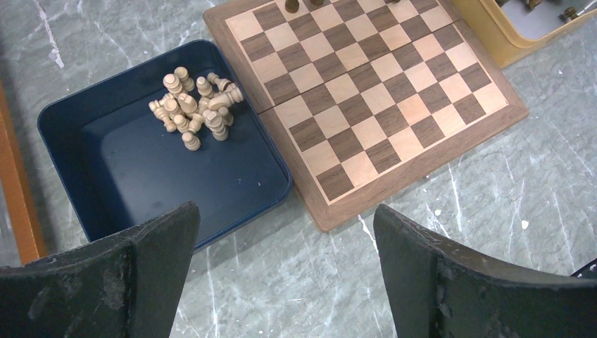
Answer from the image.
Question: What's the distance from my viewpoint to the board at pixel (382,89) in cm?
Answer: Somewhere near 34.8 cm.

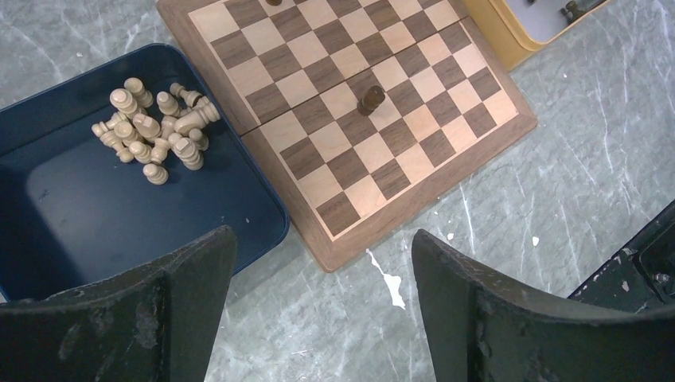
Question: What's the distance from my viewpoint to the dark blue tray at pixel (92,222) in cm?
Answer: Somewhere near 28.6 cm.

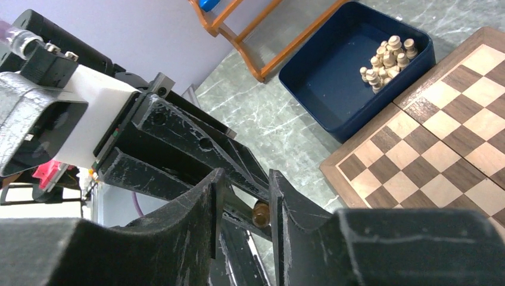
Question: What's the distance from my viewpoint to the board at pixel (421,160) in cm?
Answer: Somewhere near 32.3 cm.

